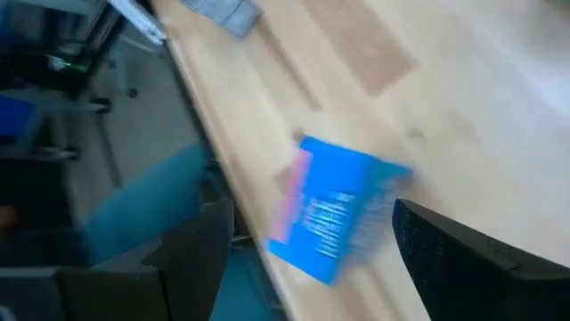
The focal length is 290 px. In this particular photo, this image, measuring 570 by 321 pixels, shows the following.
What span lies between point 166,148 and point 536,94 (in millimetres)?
1888

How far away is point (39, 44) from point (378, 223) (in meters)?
0.674

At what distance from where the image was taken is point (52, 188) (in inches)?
90.67

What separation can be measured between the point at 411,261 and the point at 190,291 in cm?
6.8

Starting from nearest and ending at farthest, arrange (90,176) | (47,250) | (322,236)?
(322,236) → (47,250) → (90,176)

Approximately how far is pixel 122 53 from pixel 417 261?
102.37 inches

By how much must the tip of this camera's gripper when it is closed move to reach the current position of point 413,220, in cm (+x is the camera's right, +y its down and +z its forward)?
(2.9, 0.0, -1.9)

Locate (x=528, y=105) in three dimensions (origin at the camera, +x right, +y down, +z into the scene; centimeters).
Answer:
(17.3, -4.1, 20.5)

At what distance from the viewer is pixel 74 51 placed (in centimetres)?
57.6

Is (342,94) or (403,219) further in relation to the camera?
(342,94)

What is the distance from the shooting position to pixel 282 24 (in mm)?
328

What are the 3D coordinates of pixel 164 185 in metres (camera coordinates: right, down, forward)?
(-0.240, 0.044, 0.551)

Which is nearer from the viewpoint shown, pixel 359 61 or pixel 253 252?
pixel 359 61

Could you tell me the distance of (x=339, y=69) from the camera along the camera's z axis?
0.938 feet

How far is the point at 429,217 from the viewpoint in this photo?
0.087 m

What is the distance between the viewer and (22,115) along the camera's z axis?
7.043 ft

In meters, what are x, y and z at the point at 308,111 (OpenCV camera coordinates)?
(0.021, -0.054, 0.302)

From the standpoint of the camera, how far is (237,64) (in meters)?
0.361

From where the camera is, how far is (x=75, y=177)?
2.492 meters

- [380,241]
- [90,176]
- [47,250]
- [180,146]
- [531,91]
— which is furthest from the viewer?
[90,176]

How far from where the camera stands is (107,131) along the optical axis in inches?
88.71

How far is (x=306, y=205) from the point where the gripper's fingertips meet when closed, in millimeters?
49

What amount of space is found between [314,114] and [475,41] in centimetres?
14.8

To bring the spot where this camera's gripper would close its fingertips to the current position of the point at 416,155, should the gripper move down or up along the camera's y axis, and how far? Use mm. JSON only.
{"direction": "up", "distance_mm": 25}

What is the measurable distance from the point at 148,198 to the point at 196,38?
320 millimetres

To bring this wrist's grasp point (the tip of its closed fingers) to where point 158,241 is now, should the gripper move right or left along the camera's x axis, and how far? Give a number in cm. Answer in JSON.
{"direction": "left", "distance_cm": 4.3}

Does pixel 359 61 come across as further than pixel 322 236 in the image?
Yes
